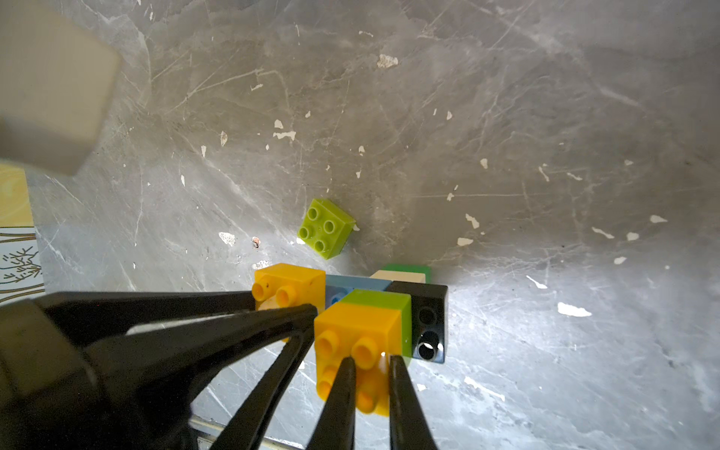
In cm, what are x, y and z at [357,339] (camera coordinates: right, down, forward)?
(-0.4, 3.7, 8.9)

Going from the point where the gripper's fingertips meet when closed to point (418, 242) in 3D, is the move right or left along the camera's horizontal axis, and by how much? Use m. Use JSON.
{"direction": "right", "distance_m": 0.033}

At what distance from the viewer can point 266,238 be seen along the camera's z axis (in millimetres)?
211

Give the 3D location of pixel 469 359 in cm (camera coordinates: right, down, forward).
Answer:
(6.6, 8.2, 16.6)

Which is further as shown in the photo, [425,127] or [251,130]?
[251,130]

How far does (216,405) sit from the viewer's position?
0.25 meters

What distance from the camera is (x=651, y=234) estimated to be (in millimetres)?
130

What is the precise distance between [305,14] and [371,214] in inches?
5.64

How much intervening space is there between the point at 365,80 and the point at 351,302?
0.14 m

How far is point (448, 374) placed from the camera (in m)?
0.17

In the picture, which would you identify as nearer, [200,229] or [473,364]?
[473,364]

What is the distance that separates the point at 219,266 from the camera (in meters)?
0.23

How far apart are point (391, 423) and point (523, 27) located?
0.613 feet

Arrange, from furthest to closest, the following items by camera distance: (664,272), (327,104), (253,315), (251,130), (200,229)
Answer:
(200,229), (251,130), (327,104), (664,272), (253,315)

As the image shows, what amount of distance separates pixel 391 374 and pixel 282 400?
0.627ft

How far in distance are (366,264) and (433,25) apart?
5.89 inches

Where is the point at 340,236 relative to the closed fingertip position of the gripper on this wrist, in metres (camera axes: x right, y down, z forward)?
(-0.021, -0.044, 0.081)

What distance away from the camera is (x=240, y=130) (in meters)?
0.21

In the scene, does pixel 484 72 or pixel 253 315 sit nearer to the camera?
pixel 253 315

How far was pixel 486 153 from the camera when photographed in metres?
0.15

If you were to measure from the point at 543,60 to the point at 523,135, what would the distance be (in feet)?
0.12

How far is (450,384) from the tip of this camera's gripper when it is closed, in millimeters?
107

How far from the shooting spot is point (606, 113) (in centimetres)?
13.1

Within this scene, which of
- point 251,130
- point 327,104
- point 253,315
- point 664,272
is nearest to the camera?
point 253,315

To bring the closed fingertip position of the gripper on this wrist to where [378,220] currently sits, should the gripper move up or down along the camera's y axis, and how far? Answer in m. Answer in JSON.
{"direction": "up", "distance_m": 0.054}

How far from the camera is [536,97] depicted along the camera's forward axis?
0.14 metres

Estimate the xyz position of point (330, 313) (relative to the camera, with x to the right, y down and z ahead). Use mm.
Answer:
(-15, 33, 101)
